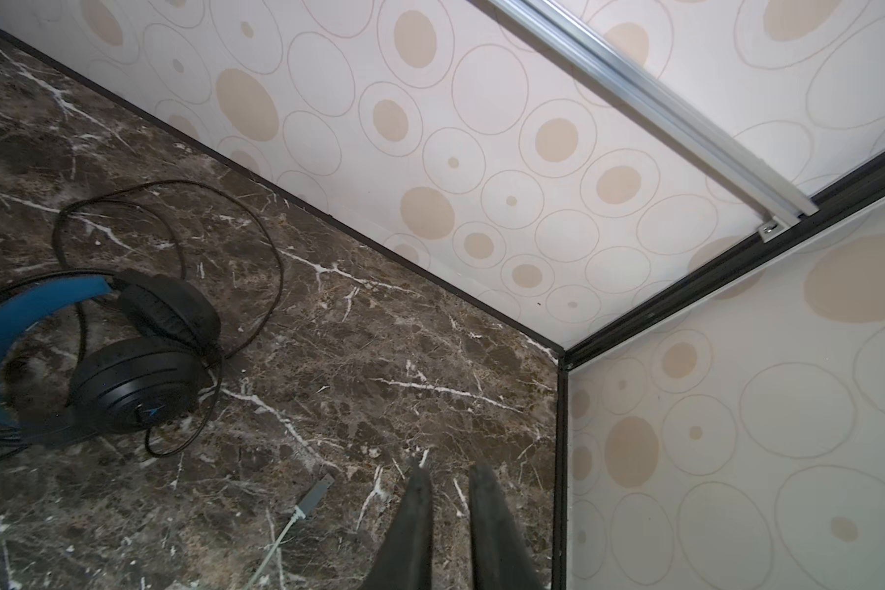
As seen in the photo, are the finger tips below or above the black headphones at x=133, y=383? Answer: The finger tips appear below the black headphones at x=133, y=383 in the photo.
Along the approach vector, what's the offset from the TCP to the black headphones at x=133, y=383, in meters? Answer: Approx. 0.18 meters.
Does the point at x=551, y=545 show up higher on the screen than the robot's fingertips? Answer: No.
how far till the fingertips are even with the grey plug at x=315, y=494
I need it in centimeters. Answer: 20 centimeters from the fingertips.
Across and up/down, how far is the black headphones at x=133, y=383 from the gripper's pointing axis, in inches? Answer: Shift 11 inches to the left and 5 inches down.
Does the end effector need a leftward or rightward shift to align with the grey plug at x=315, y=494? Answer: Left, judging by the image.
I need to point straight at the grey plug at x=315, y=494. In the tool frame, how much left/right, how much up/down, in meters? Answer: The sideways and vertical offset from the gripper's axis to the grey plug at x=315, y=494 is 0.16 meters to the left and 0.30 meters down.
